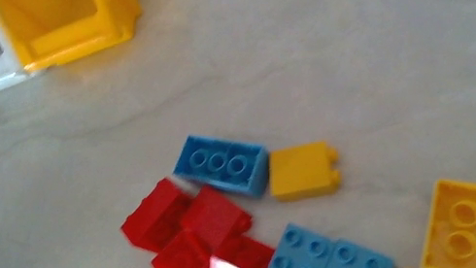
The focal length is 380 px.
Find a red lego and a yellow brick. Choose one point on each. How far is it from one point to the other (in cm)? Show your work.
Red lego: pixel (150, 227), depth ≈ 25.1 cm
Yellow brick: pixel (301, 172), depth ≈ 24.0 cm
Offset across the image ≈ 10.5 cm
Depth offset = 25.1 − 24.0 = 1.1 cm
Distance = √(offset across the image² + depth offset²) = √(10.5² + 1.1²) = 10.6 cm
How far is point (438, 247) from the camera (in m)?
0.190
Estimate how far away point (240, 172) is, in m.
0.250
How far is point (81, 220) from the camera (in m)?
0.321
